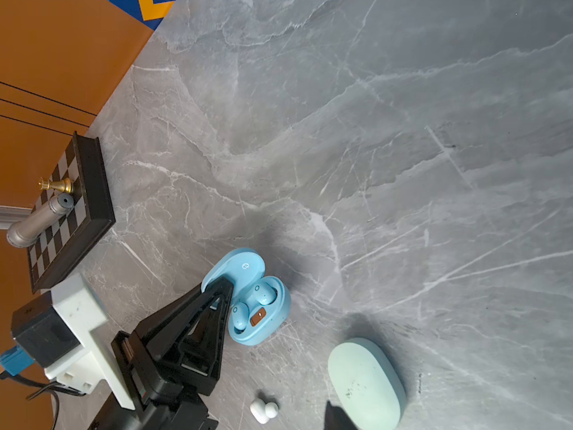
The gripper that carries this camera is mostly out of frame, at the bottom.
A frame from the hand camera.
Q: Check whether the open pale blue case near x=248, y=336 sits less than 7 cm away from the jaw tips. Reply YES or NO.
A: NO
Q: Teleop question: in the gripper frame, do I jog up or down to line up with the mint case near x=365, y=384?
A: For pointing at the mint case near x=365, y=384, the required vertical shift in the gripper's frame is down.
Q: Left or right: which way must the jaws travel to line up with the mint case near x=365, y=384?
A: Right, as far as I can tell.
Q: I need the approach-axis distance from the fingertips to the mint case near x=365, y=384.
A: 8.5 cm in the pointing direction.
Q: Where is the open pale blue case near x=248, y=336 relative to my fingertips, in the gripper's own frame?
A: The gripper should go 0.2 cm to the left, 7.4 cm down and 12.2 cm forward.
